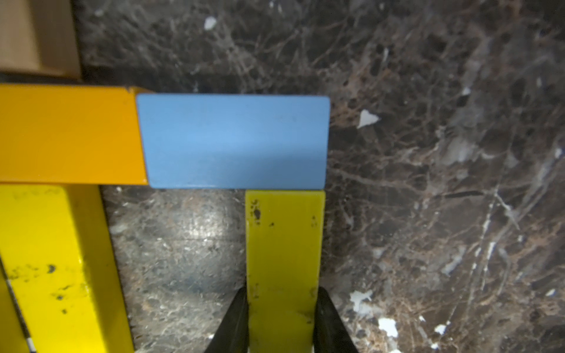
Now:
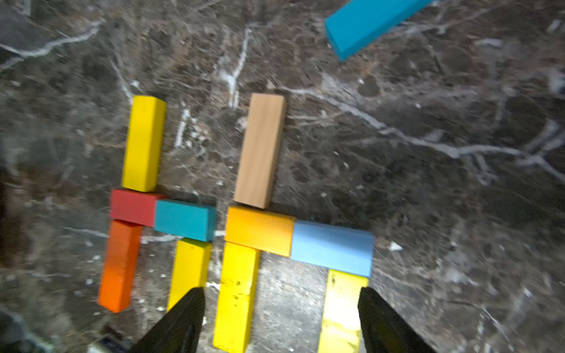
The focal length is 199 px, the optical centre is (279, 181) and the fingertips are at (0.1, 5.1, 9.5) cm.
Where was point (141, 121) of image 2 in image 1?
out of view
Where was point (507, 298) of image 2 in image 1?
[530, 169]
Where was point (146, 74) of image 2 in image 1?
out of view
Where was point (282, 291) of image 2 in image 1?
[169, 254]
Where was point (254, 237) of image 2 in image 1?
[46, 157]
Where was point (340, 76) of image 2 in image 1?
out of view
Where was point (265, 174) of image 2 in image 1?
out of view
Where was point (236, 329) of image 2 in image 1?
[86, 346]
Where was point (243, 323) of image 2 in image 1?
[96, 333]
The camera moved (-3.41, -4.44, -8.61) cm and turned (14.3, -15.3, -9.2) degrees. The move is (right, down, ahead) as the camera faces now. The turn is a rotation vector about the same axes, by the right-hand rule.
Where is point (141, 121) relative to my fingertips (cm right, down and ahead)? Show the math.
Match in image 1: out of view, so can't triangulate
Estimated depth ≈ 20.3 cm
Right of the camera ≈ -14.2 cm
Down from the camera ≈ -5.7 cm
From the fingertips = (right, down, depth) - fingertips = (-14.2, -5.7, 20.3) - (0.1, 5.1, 9.5) = (-14.3, -10.8, 10.8) cm
Between the fingers? no
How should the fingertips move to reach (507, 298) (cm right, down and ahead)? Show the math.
Match in image 1: (530, 169)
Lens distortion: small
Without the rotation = (530, 169) rotated by (-14.3, 15.3, 9.2) degrees = (765, 302)
Shift in x = 765 - 507 = 258 px
Pixels from centre = 765 - 279 = 486 px
Depth = (focal length * move right - pixels from centre * move ahead) / shift = (199 * (-3.41) - 486 * (-8.61)) / 258 = (-678.59 - (-4184.46)) / 258 = 3505.87 / 258 = 13.6 cm
Right of the camera ≈ 15.7 cm
Down from the camera ≈ 7.5 cm
From the fingertips = (right, down, depth) - fingertips = (15.7, 7.5, 13.6) - (0.1, 5.1, 9.5) = (15.6, 2.4, 4.1) cm
Between the fingers? no
